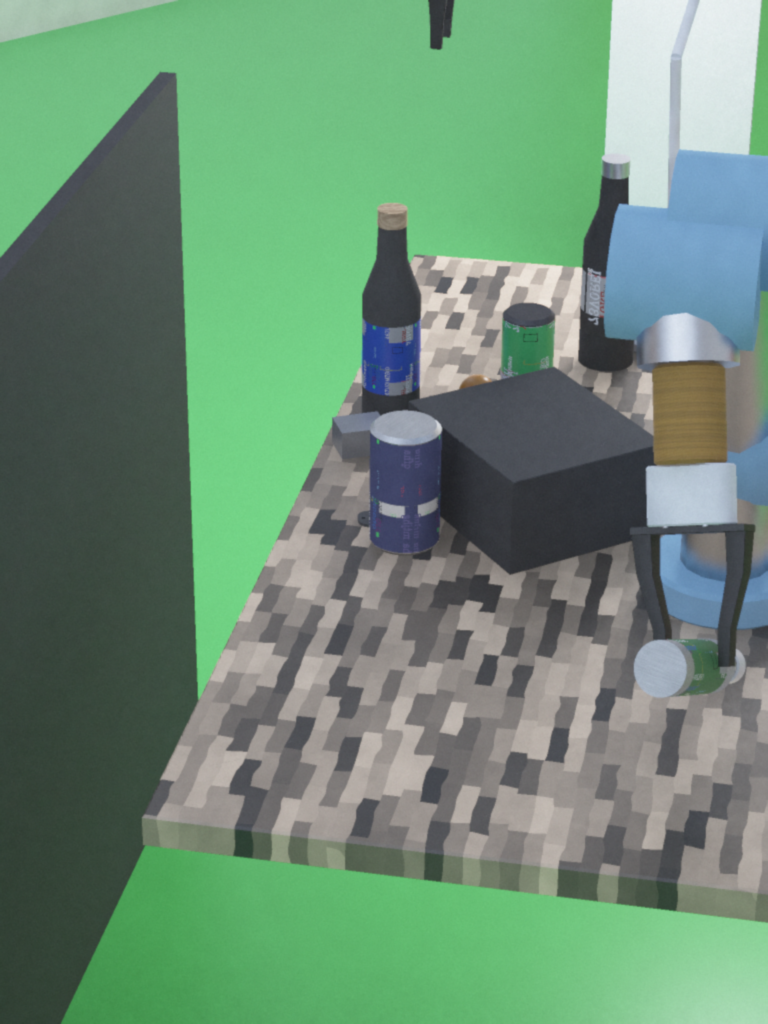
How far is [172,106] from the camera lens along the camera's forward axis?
292.1 cm

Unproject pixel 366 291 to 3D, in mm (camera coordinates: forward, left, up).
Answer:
(2498, 18, 221)

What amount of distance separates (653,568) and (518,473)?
30.7 centimetres

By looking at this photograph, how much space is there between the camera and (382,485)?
229.0cm

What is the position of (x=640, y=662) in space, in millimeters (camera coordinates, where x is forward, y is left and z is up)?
(1914, -197, -116)

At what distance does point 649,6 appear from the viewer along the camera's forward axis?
13.659 ft

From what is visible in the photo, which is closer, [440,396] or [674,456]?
[674,456]

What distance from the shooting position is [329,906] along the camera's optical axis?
303.0 centimetres

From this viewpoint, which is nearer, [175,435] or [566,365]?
[566,365]

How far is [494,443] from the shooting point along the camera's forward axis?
7.586 feet

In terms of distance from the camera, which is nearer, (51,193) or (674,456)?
(674,456)

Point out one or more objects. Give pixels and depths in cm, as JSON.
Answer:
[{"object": "block", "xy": [353, 434], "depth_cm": 248.3}, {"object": "box", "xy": [539, 468], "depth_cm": 226.9}]

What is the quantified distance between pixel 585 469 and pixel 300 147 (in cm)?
318.5

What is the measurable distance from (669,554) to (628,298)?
1.259 feet

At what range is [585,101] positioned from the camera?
562.9 centimetres

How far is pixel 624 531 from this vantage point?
7.669ft

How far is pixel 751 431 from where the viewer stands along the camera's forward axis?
2.121m

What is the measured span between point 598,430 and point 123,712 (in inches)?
34.42
